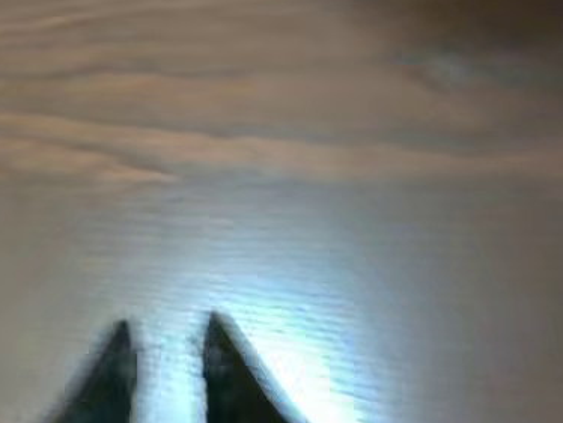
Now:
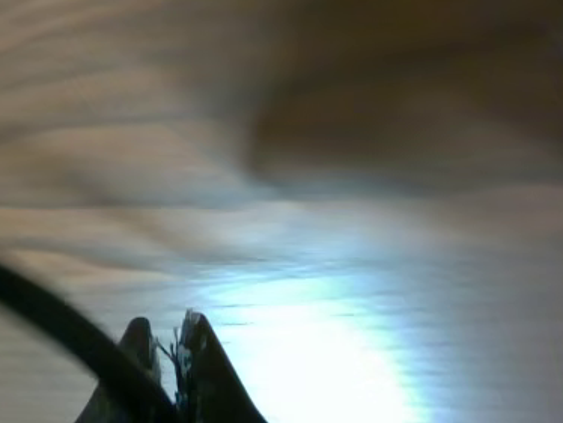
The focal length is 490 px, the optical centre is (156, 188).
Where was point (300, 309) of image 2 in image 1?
[258, 210]
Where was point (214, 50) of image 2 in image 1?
[238, 40]
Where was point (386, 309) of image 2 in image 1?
[310, 215]
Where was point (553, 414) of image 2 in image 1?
[395, 293]
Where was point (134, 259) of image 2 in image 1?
[160, 166]
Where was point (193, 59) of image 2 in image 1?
[225, 43]
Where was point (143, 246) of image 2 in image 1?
[168, 157]
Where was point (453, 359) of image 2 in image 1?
[344, 252]
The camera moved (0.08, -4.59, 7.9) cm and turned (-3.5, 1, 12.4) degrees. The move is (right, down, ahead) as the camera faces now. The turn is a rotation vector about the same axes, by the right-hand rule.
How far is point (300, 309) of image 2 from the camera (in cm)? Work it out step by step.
Same point in image 1: (258, 210)
Lens distortion: small
With the camera's turn undone = (258, 210) rotated by (3.5, -1, -12.4) degrees = (248, 159)
Parallax in y = 159 - 309 = -150 px
Pixels from centre = 159 - 188 = -29 px
Depth = (focal length × move down - pixels from centre × move ahead) / parallax = (490 × (-4.59) - (-29) × 7.9) / (-150) = (-2249.1 - (-229.1)) / (-150) = -2020 / (-150) = 13.5 cm
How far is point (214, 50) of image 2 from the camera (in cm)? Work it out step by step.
Same point in image 1: (238, 40)
Lens distortion: small
With the camera's turn undone = (238, 40) rotated by (3.5, -1, -12.4) degrees = (193, -6)
Parallax in y = -6 - 50 = -56 px
Pixels from centre = -6 - 188 = -194 px
Depth = (focal length × move down - pixels from centre × move ahead) / parallax = (490 × (-4.59) - (-194) × 7.9) / (-56) = (-2249.1 - (-1532.6)) / (-56) = -716.5 / (-56) = 12.8 cm
